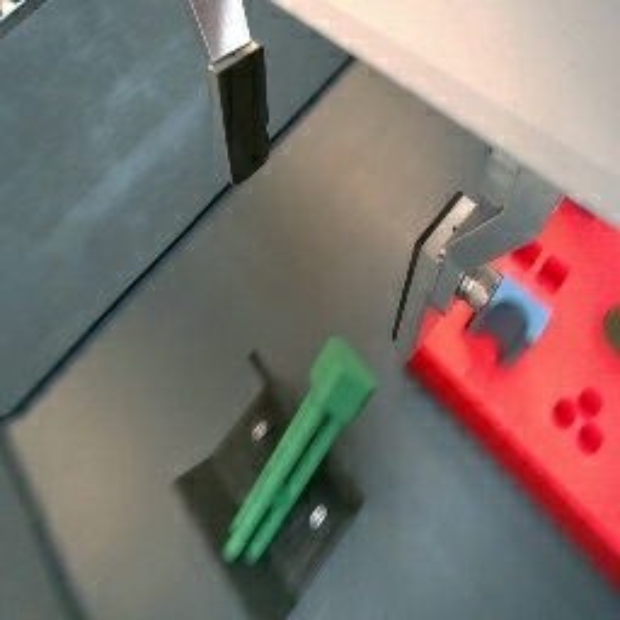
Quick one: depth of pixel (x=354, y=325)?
37.6 cm
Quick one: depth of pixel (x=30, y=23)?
35.2 cm
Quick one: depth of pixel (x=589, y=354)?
29.5 cm
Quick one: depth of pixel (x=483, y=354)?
30.4 cm
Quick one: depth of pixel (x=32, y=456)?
37.2 cm
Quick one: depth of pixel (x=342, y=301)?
38.6 cm
